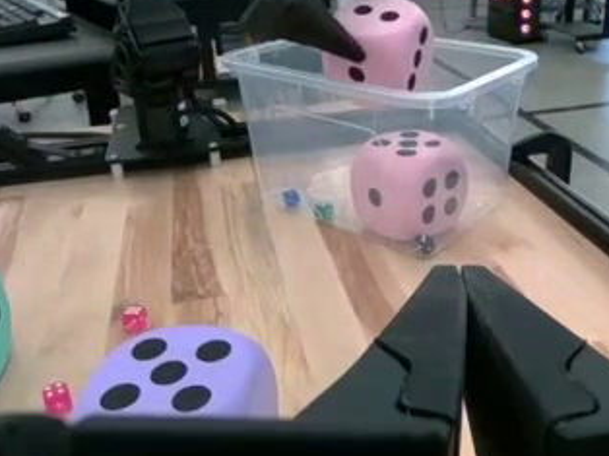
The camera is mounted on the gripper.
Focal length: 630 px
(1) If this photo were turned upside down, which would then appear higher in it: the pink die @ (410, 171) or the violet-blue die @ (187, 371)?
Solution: the violet-blue die
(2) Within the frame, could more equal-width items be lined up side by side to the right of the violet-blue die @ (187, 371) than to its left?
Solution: yes
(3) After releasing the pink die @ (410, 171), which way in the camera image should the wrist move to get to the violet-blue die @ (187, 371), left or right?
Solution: left
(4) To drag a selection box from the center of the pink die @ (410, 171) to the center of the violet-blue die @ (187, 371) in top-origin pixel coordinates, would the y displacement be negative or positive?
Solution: positive
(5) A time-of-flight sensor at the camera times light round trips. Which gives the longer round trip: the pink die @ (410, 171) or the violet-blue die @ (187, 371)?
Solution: the pink die
